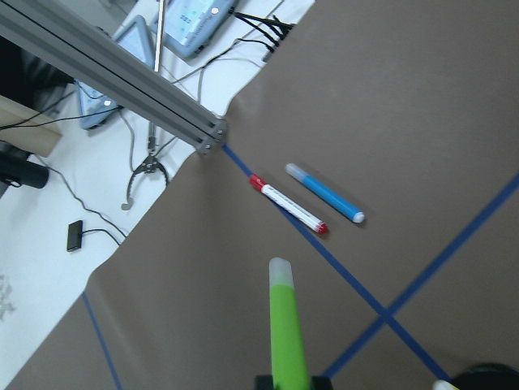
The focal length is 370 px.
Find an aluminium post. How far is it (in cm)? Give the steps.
Location: (122, 77)
Edge pixels: (98, 91), (123, 49)
Span in pixels = √((123 − 98)² + (91 − 49)²) = 49 px
Real span ≈ 6.1 cm
Distance from the camera = focal length × real span / span in pixels = 370 × 6.1 / 49 = 46.1 cm
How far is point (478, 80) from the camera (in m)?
0.44
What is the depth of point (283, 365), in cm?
15.8
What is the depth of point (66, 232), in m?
0.99
